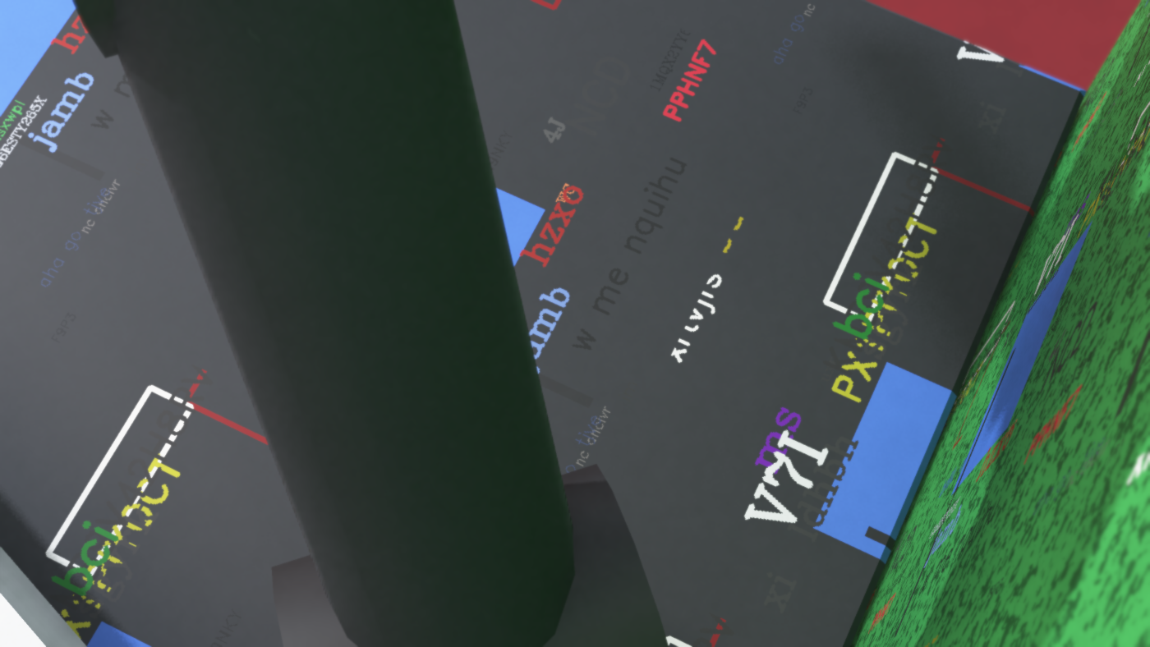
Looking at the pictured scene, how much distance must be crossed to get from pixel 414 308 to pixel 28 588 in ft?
0.79

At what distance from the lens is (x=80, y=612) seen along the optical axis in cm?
43.4

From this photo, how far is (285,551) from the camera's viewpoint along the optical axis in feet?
1.44

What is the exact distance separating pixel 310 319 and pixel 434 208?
2.3 cm

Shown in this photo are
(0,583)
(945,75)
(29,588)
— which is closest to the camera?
(0,583)

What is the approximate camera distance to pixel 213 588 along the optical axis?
0.44m

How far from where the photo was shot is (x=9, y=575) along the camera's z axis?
0.40m

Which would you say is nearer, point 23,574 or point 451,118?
point 451,118

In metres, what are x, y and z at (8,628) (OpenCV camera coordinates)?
(-0.123, 0.067, 0.357)

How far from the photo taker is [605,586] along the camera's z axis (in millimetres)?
279

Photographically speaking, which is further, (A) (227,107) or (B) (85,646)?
(B) (85,646)

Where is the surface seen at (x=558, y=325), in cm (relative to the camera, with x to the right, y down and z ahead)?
(-0.5, 0.1, 46.4)

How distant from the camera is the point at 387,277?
218mm

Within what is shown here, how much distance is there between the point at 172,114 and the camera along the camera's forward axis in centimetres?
20.4

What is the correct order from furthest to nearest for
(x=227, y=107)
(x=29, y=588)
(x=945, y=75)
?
(x=945, y=75) > (x=29, y=588) > (x=227, y=107)

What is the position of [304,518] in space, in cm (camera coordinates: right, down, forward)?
(-4.2, 3.0, 25.6)

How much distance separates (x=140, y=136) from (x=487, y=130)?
0.337ft

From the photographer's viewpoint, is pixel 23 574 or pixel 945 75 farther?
pixel 945 75

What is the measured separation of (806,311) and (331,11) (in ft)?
0.95

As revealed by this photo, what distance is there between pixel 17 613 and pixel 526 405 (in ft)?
0.54

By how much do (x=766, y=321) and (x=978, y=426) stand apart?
101 mm

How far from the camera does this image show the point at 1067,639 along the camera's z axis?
0.583 ft

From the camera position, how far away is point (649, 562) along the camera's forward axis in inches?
17.31
